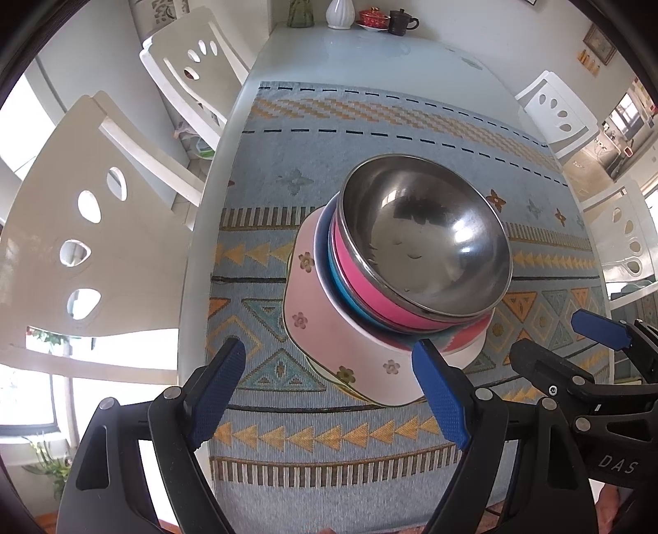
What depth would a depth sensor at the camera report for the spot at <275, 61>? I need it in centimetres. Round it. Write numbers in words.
Thirty-nine centimetres.
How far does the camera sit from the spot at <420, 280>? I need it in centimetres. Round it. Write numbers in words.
Seventeen centimetres.
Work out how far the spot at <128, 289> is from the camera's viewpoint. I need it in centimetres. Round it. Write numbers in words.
Twenty-six centimetres.
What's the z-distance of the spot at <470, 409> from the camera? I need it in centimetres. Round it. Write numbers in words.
Six centimetres.
